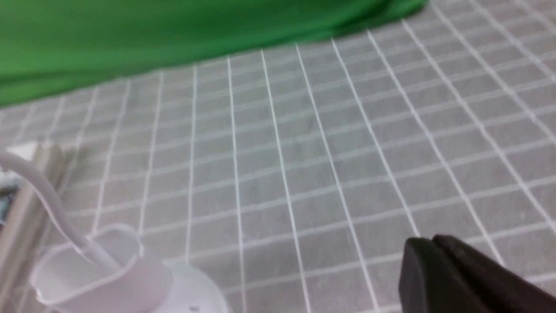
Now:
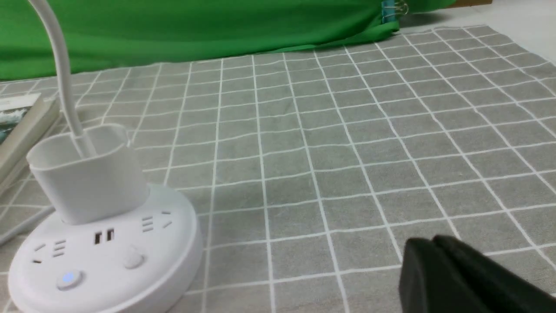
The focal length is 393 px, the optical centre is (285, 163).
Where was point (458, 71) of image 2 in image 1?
[506, 59]
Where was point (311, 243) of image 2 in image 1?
out of view
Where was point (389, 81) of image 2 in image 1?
[425, 78]
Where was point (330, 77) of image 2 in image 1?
[355, 78]
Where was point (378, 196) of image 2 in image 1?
hidden
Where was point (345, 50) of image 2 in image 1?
[369, 36]
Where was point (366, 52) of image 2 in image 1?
[394, 37]
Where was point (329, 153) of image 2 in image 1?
[366, 192]
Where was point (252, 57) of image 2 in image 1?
[261, 54]
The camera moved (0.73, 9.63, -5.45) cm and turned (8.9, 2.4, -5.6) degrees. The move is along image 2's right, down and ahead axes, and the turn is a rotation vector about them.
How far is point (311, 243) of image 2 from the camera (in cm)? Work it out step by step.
Same point in image 1: out of view, so can't triangulate
Estimated depth ≈ 30.8 cm
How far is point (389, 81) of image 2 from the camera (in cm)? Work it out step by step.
Same point in image 1: (425, 78)
Lens distortion: small
Corrected for the turn = (425, 78) rotated by (-8.9, -2.4, 5.6) degrees = (409, 154)
Parallax in y = 154 - 81 = 73 px
Pixels from centre = 154 - 163 = -9 px
Depth = (focal length × move down - pixels from centre × move ahead) / parallax = (393 × 9.63 - (-9) × (-5.45)) / 73 = (3784.59 - 49.05) / 73 = 3735.54 / 73 = 51.2 cm
